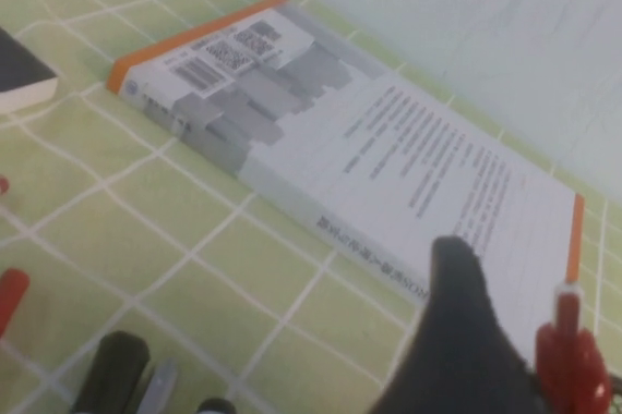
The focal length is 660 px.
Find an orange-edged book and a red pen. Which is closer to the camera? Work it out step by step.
Orange-edged book: pixel (365, 158), depth ≈ 36.7 cm
Red pen: pixel (571, 369), depth ≈ 12.8 cm
Compare the depths: 12.8 < 36.7
Answer: red pen
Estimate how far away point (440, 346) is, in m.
0.078
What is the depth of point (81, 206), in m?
0.269
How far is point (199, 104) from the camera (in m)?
0.333
